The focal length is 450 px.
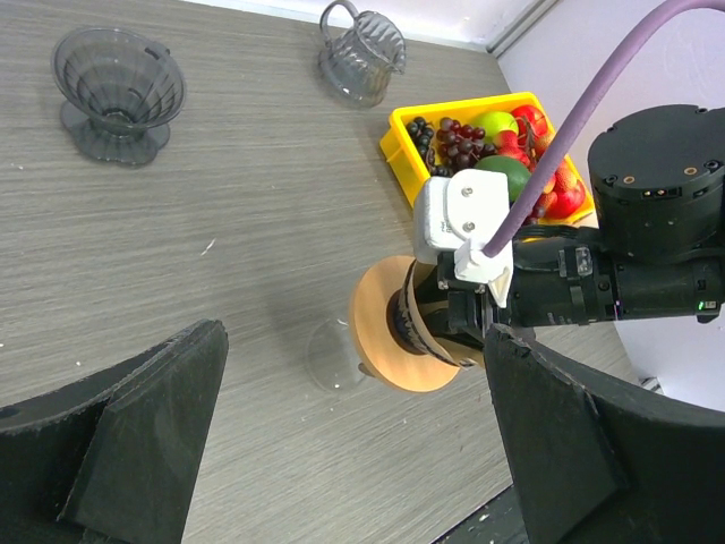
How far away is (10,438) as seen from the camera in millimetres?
57

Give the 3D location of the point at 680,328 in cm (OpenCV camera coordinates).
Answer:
(55.0, 9.3, 76.3)

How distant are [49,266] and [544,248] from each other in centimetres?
40.0

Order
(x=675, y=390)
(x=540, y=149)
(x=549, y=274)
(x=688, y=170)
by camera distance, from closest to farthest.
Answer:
(x=688, y=170)
(x=549, y=274)
(x=540, y=149)
(x=675, y=390)

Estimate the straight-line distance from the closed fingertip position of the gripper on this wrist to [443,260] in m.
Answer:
0.08

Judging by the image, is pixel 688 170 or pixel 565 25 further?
pixel 565 25

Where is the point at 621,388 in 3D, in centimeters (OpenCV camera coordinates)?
(5.2, 2.3, 8.9)

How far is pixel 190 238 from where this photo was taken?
1.499 ft

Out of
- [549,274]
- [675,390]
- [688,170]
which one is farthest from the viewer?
[675,390]

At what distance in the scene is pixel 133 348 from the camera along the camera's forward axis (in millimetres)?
396

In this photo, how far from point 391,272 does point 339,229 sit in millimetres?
189

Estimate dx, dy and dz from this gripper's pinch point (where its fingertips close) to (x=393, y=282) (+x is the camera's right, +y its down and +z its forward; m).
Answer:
(0.029, -0.011, 0.234)

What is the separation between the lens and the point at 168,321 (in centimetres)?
41.9

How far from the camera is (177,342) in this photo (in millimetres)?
117

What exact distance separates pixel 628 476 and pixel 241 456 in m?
0.40

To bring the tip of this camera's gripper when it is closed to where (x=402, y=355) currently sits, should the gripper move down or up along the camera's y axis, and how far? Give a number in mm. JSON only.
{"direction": "down", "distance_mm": 48}

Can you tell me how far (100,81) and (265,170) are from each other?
18.5cm

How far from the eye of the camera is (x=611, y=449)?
75 mm

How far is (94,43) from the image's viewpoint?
39.5cm

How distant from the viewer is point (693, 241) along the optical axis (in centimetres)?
21.5

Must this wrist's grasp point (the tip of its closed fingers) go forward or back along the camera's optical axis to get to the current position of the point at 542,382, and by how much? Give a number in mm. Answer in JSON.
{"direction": "back", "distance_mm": 47}

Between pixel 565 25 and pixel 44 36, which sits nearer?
pixel 44 36

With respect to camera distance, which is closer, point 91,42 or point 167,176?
point 91,42

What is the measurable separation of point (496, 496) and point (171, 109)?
1.862ft

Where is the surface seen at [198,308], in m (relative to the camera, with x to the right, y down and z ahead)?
(-0.162, 0.034, 0.438)

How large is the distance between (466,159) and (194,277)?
16.94 inches

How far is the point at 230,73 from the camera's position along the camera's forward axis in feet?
1.81
